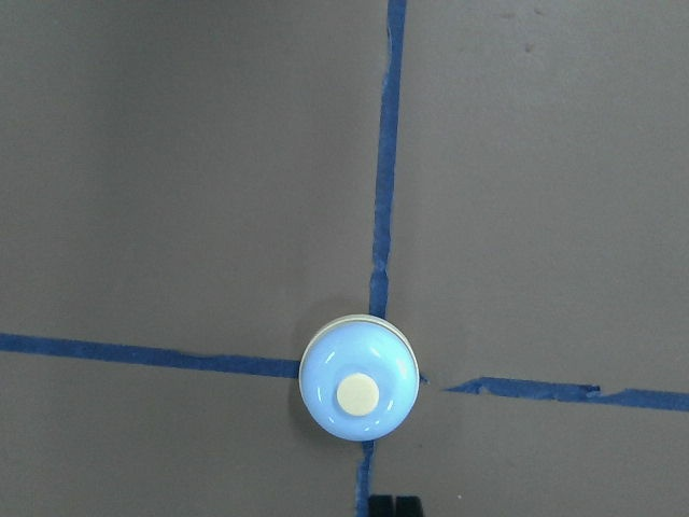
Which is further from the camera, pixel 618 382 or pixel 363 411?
pixel 618 382

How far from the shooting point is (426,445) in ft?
0.902

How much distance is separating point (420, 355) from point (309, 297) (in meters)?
0.069

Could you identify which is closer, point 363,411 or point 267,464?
point 363,411

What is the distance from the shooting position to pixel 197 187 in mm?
280

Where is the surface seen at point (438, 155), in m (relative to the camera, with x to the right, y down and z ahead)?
(0.051, -0.056, 0.276)

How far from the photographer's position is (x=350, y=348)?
24.3 cm

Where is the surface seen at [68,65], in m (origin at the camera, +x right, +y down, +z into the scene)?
(-0.158, -0.109, 0.283)

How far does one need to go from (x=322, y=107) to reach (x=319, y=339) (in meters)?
0.128

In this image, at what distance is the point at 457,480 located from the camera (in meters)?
0.274

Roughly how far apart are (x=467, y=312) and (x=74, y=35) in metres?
0.272

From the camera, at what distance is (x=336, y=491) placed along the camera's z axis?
276 millimetres

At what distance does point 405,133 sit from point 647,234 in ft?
0.472

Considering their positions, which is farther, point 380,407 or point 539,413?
point 539,413

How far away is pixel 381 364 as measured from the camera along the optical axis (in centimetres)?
24.1

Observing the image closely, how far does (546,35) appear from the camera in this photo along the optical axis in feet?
0.901

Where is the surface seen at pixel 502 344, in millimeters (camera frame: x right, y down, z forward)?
(86, 48, 274)

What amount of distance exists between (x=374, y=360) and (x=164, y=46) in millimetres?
209

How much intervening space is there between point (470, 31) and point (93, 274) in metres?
0.252

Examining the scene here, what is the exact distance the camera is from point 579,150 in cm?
27.4

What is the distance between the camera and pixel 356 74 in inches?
10.94
